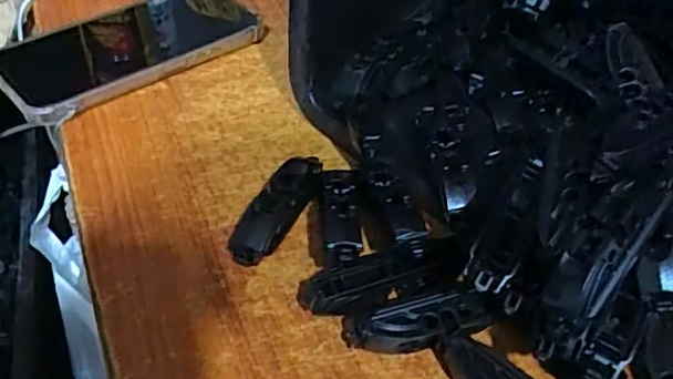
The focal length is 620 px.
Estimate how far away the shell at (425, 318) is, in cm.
26.7
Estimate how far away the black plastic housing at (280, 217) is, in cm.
31.4
